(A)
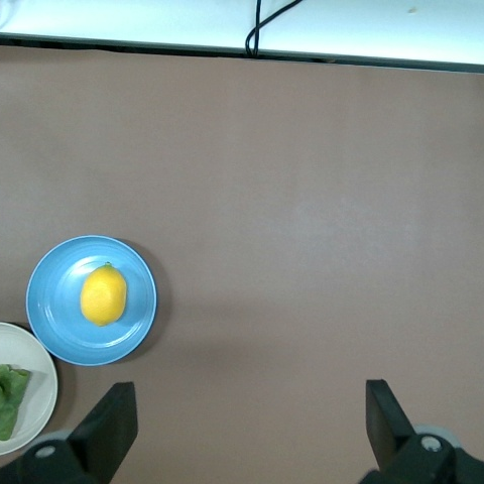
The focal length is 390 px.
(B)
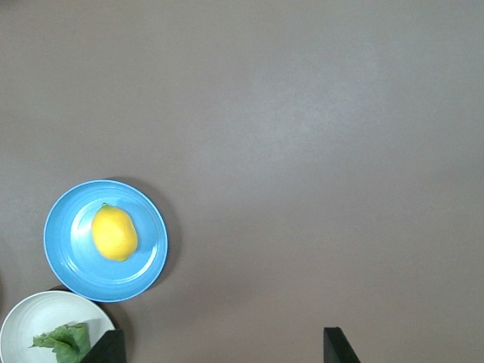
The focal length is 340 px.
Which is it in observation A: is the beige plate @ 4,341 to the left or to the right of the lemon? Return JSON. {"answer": "left"}
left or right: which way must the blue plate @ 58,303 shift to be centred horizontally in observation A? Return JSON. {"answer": "right"}
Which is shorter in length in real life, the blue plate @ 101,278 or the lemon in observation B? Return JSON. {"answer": "lemon"}
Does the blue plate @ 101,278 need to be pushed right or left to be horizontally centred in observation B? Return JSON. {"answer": "right"}
